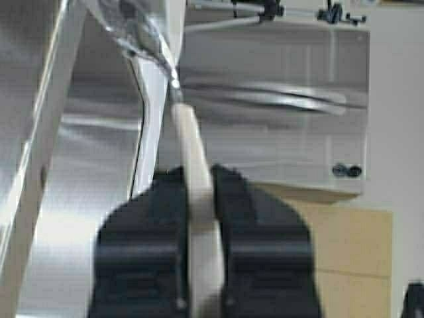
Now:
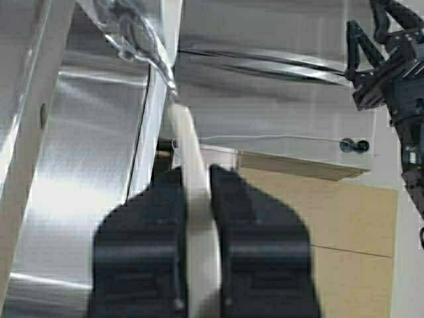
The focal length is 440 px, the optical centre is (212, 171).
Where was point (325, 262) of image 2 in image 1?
[323, 285]
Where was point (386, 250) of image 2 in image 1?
[382, 272]
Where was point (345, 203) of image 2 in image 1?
[340, 227]
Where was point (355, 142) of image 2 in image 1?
[348, 169]
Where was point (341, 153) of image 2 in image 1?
[335, 179]
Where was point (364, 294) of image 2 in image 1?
[362, 317]
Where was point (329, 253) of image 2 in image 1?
[326, 276]
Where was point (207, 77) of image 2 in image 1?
[201, 108]
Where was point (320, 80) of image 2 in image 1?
[309, 110]
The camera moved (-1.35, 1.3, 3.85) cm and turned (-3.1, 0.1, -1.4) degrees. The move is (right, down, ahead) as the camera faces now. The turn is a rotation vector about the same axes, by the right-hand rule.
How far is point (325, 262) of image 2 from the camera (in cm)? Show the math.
Match in image 1: (323, 285)
Lens distortion: small
With the camera's turn undone = (323, 285) rotated by (3.1, -0.1, 1.4) degrees = (318, 263)
Parallax in x = 318 − 325 = -7 px, too small to triangulate
Estimated depth ≈ 145.7 cm
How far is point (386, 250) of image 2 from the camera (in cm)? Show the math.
Match in image 1: (382, 272)
Lens distortion: small
With the camera's turn undone = (382, 272) rotated by (3.1, -0.1, 1.4) degrees = (377, 251)
Parallax in x = 377 − 386 = -9 px, too small to triangulate
Estimated depth ≈ 146.9 cm
